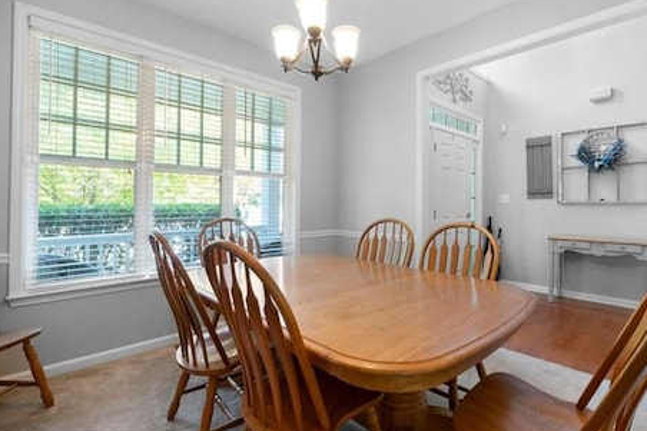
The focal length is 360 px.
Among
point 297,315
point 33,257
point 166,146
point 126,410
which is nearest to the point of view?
point 297,315

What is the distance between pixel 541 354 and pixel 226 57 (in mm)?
3452

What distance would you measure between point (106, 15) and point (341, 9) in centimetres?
165

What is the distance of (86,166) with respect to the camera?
2559 millimetres

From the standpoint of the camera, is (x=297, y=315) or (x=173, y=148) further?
(x=173, y=148)

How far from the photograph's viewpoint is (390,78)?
343 cm

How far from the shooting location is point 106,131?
2611 mm

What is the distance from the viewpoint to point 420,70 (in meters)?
3.15

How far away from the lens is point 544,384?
2.15m

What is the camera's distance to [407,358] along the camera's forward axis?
888 millimetres

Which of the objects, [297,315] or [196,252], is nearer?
[297,315]

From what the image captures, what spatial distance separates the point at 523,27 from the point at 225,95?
240 centimetres

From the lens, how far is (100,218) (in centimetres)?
263

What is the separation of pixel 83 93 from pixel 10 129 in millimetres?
470

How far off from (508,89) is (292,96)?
2.97 meters

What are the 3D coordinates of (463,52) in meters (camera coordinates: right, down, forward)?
(1.15, -1.34, 2.82)

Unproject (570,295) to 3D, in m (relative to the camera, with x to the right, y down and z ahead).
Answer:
(2.92, 0.94, 4.03)

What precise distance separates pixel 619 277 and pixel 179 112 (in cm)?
467

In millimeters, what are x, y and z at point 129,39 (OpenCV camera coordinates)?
(-1375, -1267, 2650)

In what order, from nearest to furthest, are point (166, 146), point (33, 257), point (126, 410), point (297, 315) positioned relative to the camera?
point (297, 315) → point (126, 410) → point (33, 257) → point (166, 146)

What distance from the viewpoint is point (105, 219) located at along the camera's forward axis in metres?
2.65

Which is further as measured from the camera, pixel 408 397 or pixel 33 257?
pixel 33 257

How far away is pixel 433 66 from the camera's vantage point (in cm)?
304
